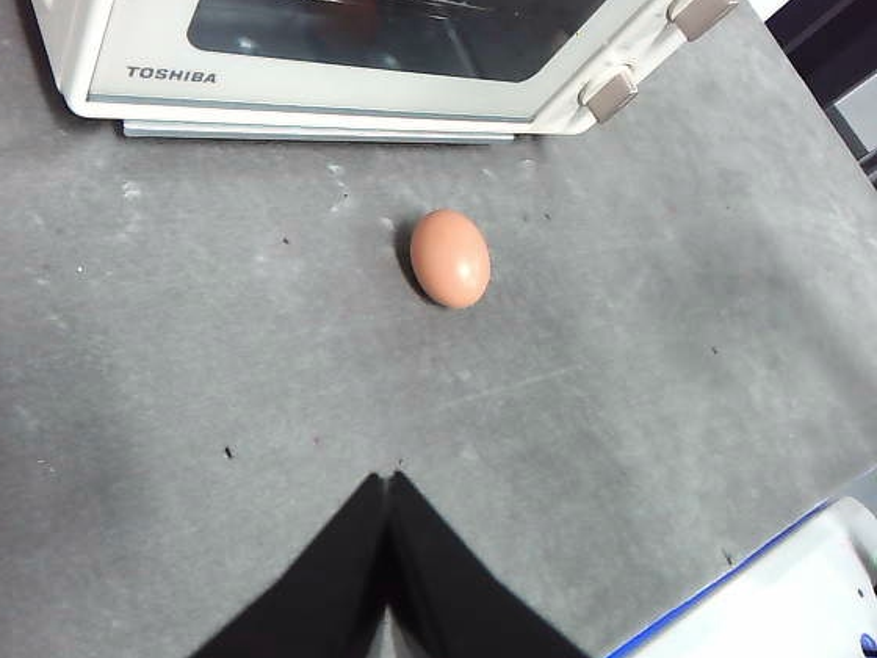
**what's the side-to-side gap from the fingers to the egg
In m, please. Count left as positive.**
-0.034

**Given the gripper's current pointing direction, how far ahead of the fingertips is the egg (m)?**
0.277

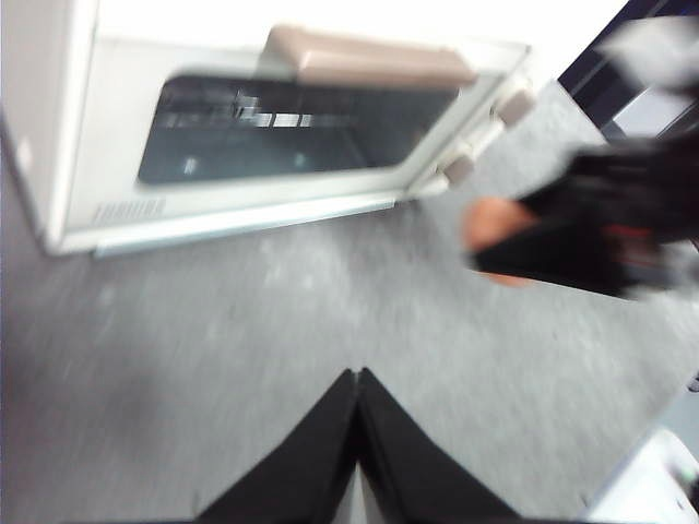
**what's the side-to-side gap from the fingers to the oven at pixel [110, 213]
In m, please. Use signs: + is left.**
+0.142

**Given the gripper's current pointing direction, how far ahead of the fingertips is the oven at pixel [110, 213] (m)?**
0.171

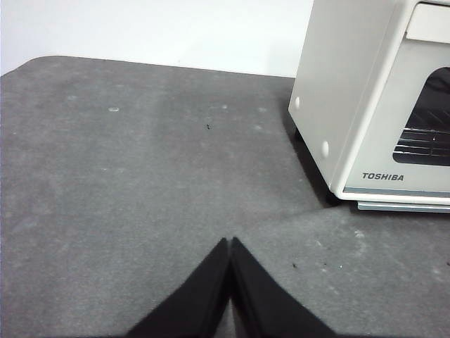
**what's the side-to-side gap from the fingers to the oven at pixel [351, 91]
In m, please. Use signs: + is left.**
-0.105

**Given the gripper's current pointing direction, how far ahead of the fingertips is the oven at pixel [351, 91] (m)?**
0.181

